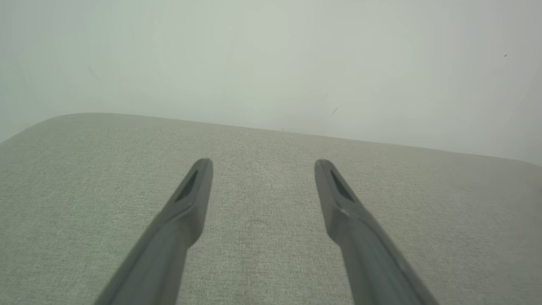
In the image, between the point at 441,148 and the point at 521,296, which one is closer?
the point at 521,296

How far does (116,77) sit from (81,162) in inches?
14.05

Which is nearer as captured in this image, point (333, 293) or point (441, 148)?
point (333, 293)

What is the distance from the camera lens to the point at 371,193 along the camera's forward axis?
0.33 meters

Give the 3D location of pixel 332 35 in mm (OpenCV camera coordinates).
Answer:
(136, -261, 574)

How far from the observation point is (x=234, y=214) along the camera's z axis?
0.842ft

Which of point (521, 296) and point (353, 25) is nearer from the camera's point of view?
point (521, 296)

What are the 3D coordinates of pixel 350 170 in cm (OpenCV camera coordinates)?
(11.3, 2.6, 36.9)

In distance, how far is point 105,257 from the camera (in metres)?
0.20

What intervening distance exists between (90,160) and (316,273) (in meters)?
0.30

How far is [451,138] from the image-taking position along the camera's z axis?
2.393 feet

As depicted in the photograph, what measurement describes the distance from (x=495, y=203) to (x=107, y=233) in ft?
1.60

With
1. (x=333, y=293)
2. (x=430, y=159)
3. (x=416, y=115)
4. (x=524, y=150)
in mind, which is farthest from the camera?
(x=524, y=150)

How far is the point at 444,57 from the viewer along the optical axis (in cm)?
62.0

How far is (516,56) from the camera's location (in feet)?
2.07

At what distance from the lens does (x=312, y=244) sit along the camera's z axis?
0.24 m

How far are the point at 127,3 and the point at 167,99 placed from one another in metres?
0.21

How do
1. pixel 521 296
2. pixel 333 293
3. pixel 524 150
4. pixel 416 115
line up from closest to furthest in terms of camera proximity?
pixel 333 293, pixel 521 296, pixel 416 115, pixel 524 150

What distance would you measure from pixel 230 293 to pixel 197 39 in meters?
0.53

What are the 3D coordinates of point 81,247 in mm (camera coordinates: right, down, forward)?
(-162, 81, 199)

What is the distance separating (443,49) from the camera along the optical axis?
61.0 cm

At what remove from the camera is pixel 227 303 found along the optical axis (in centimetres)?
18.5

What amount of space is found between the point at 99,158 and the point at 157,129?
0.11m
